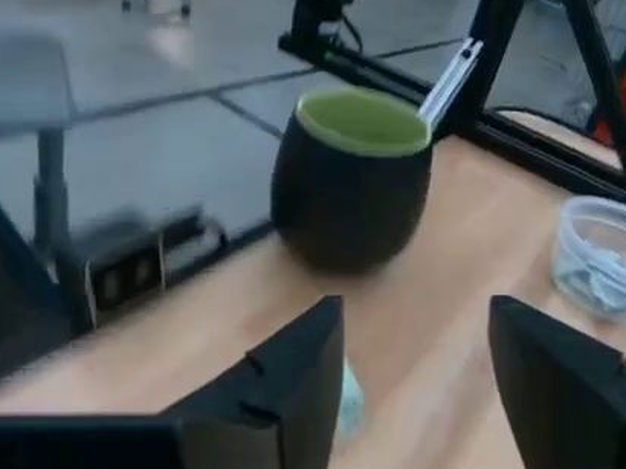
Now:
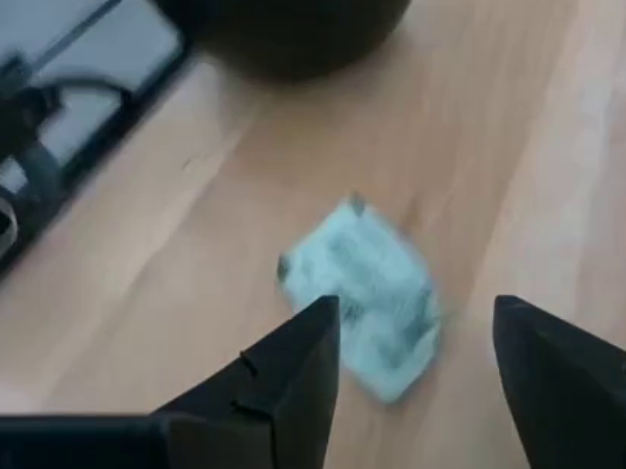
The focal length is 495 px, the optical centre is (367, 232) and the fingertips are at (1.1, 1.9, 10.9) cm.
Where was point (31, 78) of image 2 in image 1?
[199, 219]
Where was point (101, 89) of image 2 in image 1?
[214, 232]
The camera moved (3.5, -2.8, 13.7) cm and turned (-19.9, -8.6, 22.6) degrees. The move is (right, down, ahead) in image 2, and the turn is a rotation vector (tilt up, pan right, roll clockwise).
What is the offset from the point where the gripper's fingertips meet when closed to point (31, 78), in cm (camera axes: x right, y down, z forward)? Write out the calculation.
Same point in image 1: (199, 219)
Lens distortion: small
Corrected for the turn = (199, 219) rotated by (19.9, 8.6, -22.6) degrees = (245, 101)
Parallax in x = 245 - 31 = 214 px
Pixels from centre = 245 - 367 = -122 px
Depth = (focal length * move right - pixels from centre * move ahead) / parallax = (495 * 3.5 - (-122) * 13.7) / 214 = (1732.5 - (-1671.4)) / 214 = 3403.9 / 214 = 15.9 cm
Right of the camera = (x - centre x) * depth / focal length = (31 - 367) * 15.9 / 495 = -10.8 cm
Down from the camera = (y - centre y) * depth / focal length = (78 - 232) * 15.9 / 495 = -4.9 cm
Offset = (right, down, depth) - fingertips = (-10.8, -4.9, 15.9) - (1.1, 1.9, 10.9) = (-11.9, -6.8, 5.0) cm
Would the fingertips close on that exact spot? no
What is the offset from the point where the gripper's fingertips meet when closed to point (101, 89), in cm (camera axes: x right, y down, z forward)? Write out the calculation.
Same point in image 1: (214, 232)
Lens distortion: small
Corrected for the turn = (214, 232) rotated by (19.9, 8.6, -22.6) degrees = (264, 107)
Parallax in x = 264 - 101 = 163 px
Pixels from centre = 264 - 367 = -103 px
Depth = (focal length * move right - pixels from centre * move ahead) / parallax = (495 * 3.5 - (-103) * 13.7) / 163 = (1732.5 - (-1411.1)) / 163 = 3143.6 / 163 = 19.3 cm
Right of the camera = (x - centre x) * depth / focal length = (101 - 367) * 19.3 / 495 = -10.4 cm
Down from the camera = (y - centre y) * depth / focal length = (89 - 232) * 19.3 / 495 = -5.6 cm
Offset = (right, down, depth) - fingertips = (-10.4, -5.6, 19.3) - (1.1, 1.9, 10.9) = (-11.5, -7.5, 8.4) cm
Would the fingertips close on that exact spot? no
